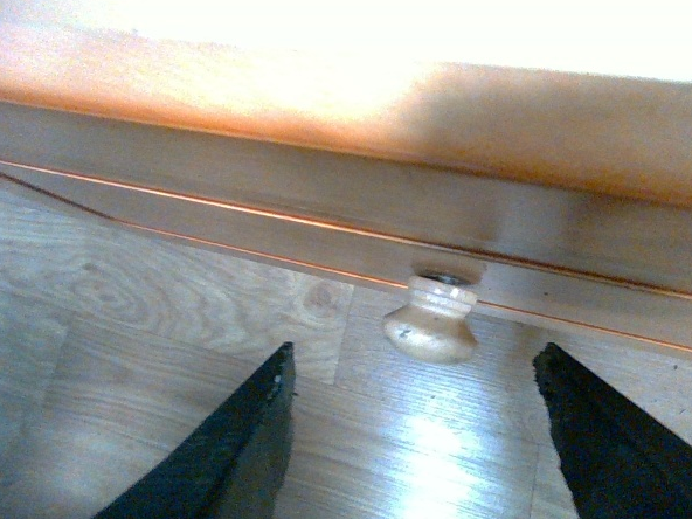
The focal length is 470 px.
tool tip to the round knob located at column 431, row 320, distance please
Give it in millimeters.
17 mm

